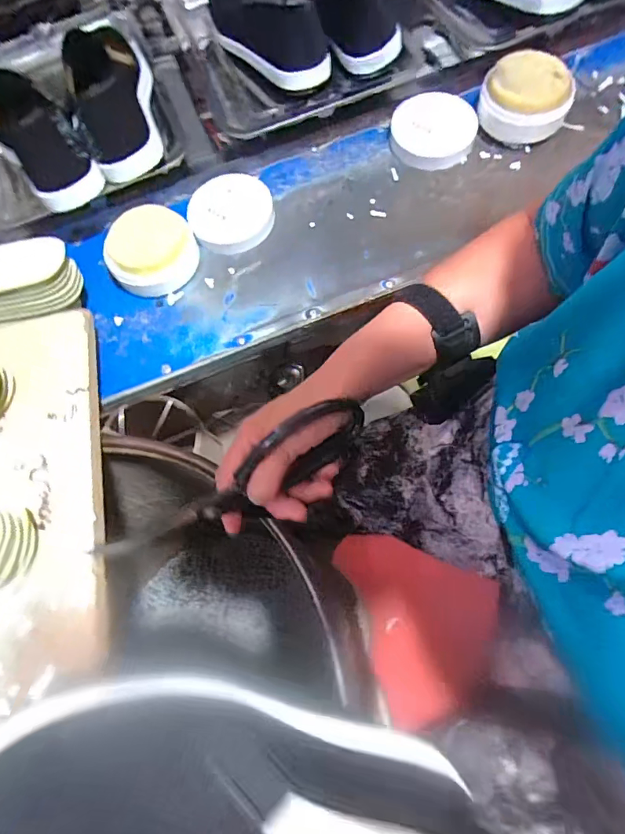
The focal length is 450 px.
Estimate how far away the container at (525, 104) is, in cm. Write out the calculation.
Edge pixels: (478, 97), (574, 97)
Actual size ≈ 11.7 cm
Size in pixels = 574 - 478 = 96 px
Distance from the camera = focal length · actual size / size in pixels = 450 · 11.7 / 96 = 54.8 cm
